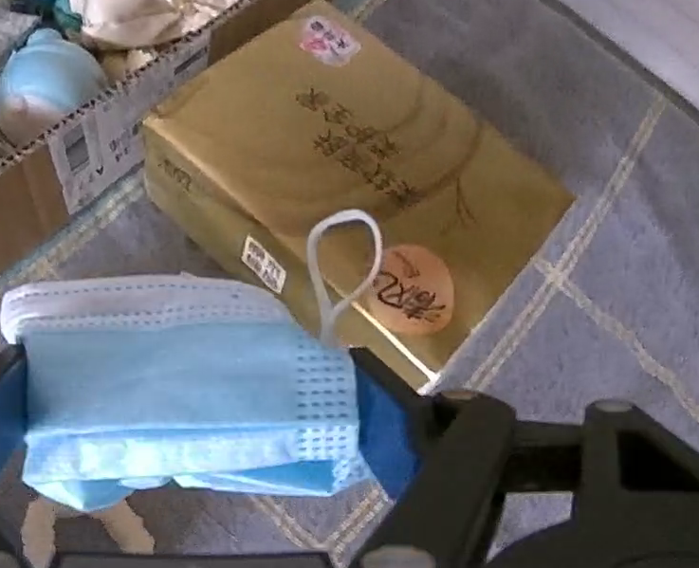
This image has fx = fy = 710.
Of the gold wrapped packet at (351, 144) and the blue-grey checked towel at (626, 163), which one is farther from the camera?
blue-grey checked towel
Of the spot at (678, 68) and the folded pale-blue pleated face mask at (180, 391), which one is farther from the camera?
spot at (678, 68)
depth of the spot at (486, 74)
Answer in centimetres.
33.5
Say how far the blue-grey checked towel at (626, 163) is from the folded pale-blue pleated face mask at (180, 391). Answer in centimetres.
28.1
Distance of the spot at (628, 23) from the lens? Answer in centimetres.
37.7
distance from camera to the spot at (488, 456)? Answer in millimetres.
86
